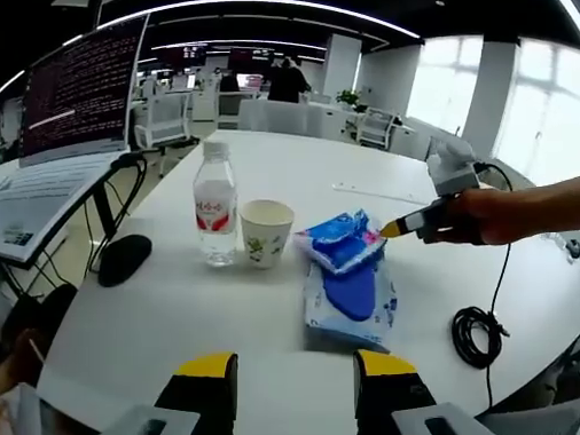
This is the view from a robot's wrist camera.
the paper cup grip opening ... 0.061 m.
est. distance the larger blue wipes pack at pixel (351, 297) to the paper cup at pixel (266, 231) ... 0.139 m.
spatial distance the small blue packet at pixel (341, 242) to the white round table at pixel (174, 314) ... 0.256 m.
depth to the black mouse ... 0.288 m.
